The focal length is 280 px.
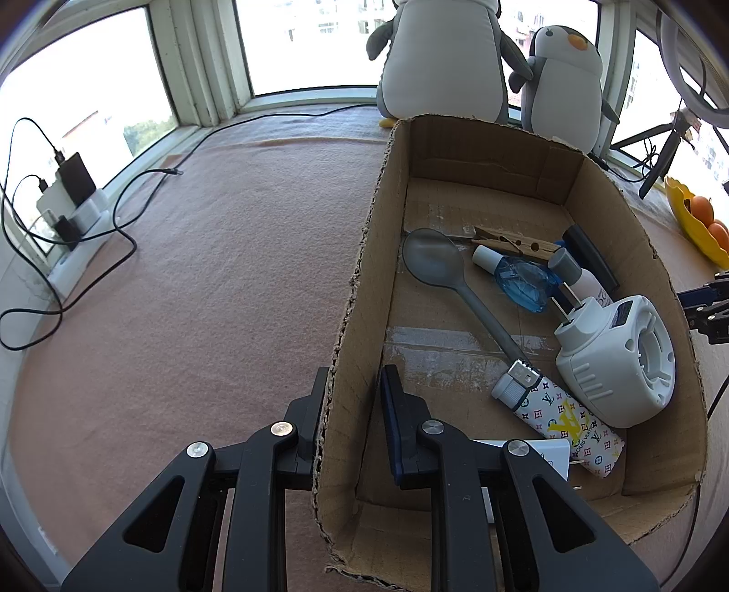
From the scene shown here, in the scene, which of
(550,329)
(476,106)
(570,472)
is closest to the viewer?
(570,472)

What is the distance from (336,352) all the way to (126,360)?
0.174 m

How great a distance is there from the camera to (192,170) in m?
0.298

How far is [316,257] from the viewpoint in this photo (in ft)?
0.605

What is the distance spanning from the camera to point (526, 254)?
146mm

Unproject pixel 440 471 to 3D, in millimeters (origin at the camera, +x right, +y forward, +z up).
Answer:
(21, 62, -44)

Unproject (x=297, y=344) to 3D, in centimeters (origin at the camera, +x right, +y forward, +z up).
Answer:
(-3.3, 14.9, -2.2)

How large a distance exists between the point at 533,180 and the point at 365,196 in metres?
0.153

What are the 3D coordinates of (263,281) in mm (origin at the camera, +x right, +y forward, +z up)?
(-62, 176, 15)

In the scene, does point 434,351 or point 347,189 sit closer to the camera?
point 434,351

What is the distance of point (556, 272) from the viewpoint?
0.403 feet

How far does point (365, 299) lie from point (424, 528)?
9.9cm

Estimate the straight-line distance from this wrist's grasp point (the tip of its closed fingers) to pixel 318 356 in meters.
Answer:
0.026

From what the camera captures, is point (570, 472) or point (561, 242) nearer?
point (570, 472)

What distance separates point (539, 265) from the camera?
14.2 cm

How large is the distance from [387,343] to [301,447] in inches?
3.10

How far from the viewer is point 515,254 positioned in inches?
5.95

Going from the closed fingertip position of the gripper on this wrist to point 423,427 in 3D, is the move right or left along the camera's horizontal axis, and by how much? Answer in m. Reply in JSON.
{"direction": "right", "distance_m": 0.020}

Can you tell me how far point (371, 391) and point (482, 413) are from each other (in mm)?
54

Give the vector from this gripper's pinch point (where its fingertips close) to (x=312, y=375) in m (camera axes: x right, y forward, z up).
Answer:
(-0.024, 0.008, -0.002)

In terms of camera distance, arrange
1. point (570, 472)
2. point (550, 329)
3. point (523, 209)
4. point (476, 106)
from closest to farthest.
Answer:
point (570, 472) < point (550, 329) < point (523, 209) < point (476, 106)

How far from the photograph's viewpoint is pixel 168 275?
0.187 m

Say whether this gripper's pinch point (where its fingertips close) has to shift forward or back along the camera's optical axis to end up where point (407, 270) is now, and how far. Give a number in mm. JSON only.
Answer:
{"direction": "forward", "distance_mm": 38}

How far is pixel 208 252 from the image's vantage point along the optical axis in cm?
19.7

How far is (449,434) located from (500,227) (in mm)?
166

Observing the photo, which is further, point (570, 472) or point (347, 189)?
point (347, 189)

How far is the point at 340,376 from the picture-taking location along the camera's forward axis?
78 millimetres
